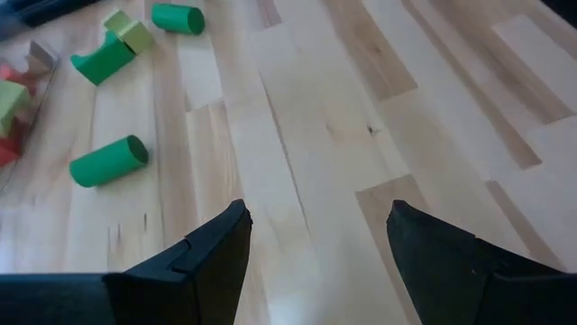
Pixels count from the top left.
Input: How far off is the pale green block at (135, 35) from the fingertips in each gripper direction?
A) left: 0.203 metres, up: 0.084 metres, forward: 0.293 metres B) left: 0.203 metres, down: 0.084 metres, forward: 0.293 metres C) right: 0.203 metres, down: 0.084 metres, forward: 0.293 metres D) right: 0.203 metres, up: 0.084 metres, forward: 0.293 metres
Output: A
